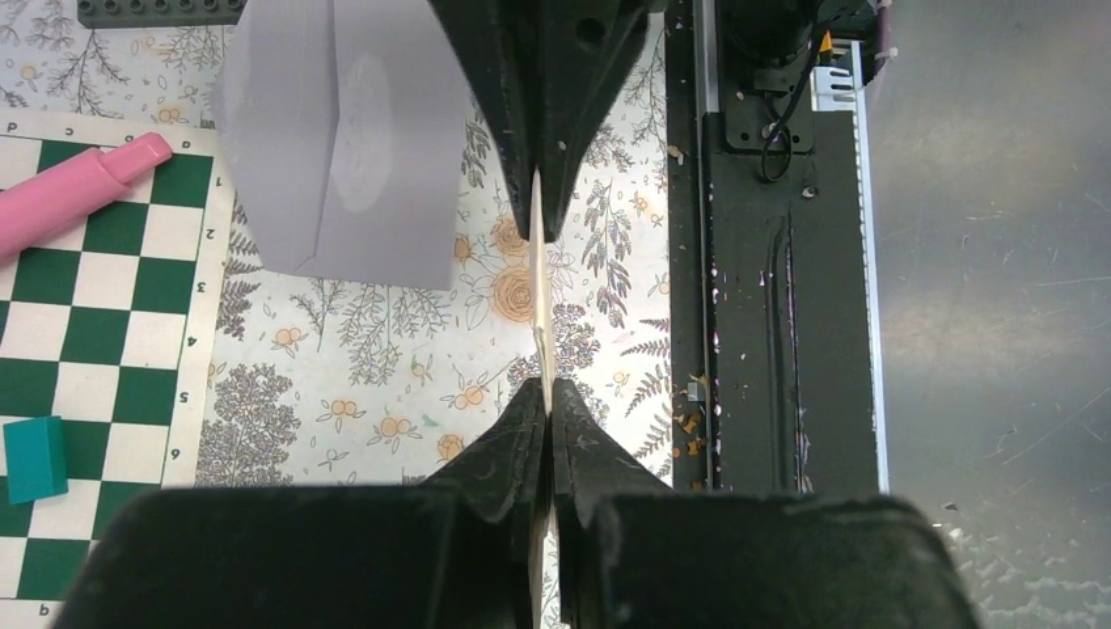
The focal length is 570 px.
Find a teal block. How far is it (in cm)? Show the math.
Pixel: (36, 459)
Edges: (32, 419), (39, 500)
Size in pixels = sqrt((39 - 32)^2 + (500 - 419)^2) = 81 px
Actual size ≈ 5.0 cm
Distance = focal length * actual size / size in pixels = 570 * 5.0 / 81 = 35.2 cm
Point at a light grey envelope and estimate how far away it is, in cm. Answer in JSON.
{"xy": [334, 146], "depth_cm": 37.2}
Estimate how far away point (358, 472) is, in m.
0.377
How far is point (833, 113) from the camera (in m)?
0.436
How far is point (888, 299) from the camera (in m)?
0.424
